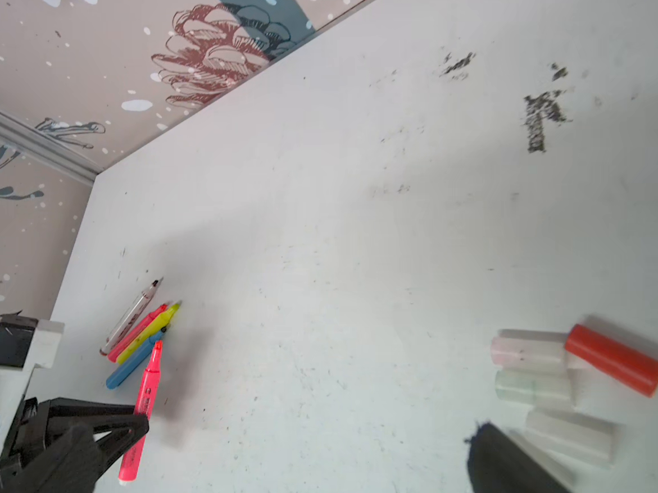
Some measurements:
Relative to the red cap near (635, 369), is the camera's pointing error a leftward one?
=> yes
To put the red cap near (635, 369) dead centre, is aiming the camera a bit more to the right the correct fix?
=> yes
